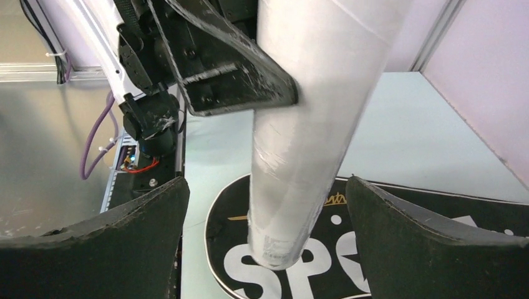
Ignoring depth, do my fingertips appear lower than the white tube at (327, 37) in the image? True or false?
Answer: true
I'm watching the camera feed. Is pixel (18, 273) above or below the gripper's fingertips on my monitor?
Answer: below
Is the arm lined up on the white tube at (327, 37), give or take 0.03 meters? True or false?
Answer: false
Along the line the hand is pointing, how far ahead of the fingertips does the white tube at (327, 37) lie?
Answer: 0.023 meters
